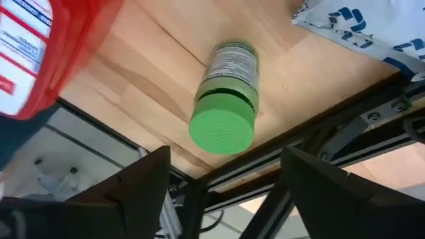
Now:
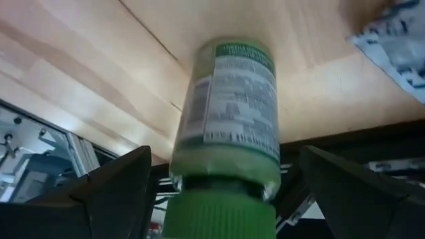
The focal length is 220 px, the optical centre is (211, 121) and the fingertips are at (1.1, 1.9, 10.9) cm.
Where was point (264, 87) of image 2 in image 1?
[244, 57]
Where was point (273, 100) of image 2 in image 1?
[252, 65]
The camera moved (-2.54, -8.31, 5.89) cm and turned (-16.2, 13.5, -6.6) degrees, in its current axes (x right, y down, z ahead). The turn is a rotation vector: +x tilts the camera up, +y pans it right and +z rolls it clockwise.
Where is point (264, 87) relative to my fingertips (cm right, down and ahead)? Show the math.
Match in image 1: (244, 57)
Lens distortion: small
With the camera's turn undone = (244, 57) rotated by (16.2, -13.5, 6.6) degrees = (204, -16)
Shift in y = -16 - 87 = -103 px
Pixels from centre = -16 - 121 = -137 px
Depth = (focal length × move down - pixels from centre × move ahead) / shift = (220 × (-8.31) - (-137) × 5.89) / (-103) = (-1828.2 - (-806.93)) / (-103) = -1021.27 / (-103) = 9.9 cm
Right of the camera = (x - centre x) × depth / focal length = (264 - 211) × 9.9 / 220 = 2.4 cm
Down from the camera = (y - centre y) × depth / focal length = (87 - 121) × 9.9 / 220 = -1.5 cm
Offset = (right, down, depth) - fingertips = (2.4, -1.5, 9.9) - (1.1, 1.9, 10.9) = (1.3, -3.4, -1.0) cm
Is that point where the fingertips would close? no
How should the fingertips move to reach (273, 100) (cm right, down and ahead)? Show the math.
Match in image 1: (252, 65)
Lens distortion: small
With the camera's turn undone = (252, 65) rotated by (16.2, -13.5, 6.6) degrees = (212, -4)
Shift in y = -4 - 100 = -104 px
Pixels from centre = -4 - 121 = -125 px
Depth = (focal length × move down - pixels from centre × move ahead) / shift = (220 × (-8.31) - (-125) × 5.89) / (-104) = (-1828.2 - (-736.25)) / (-104) = -1091.95 / (-104) = 10.5 cm
Right of the camera = (x - centre x) × depth / focal length = (273 - 211) × 10.5 / 220 = 3.0 cm
Down from the camera = (y - centre y) × depth / focal length = (100 - 121) × 10.5 / 220 = -1.0 cm
Offset = (right, down, depth) - fingertips = (3.0, -1.0, 10.5) - (1.1, 1.9, 10.9) = (1.9, -2.9, -0.4) cm
Is that point where the fingertips would close? no
